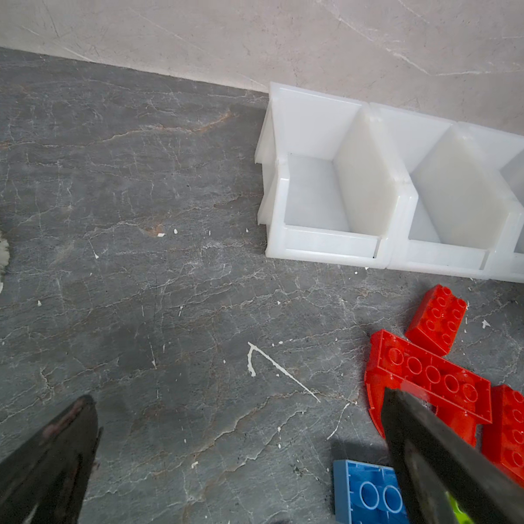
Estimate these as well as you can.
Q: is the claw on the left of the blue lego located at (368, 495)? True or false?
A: true
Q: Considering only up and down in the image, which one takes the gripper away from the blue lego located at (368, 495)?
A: up
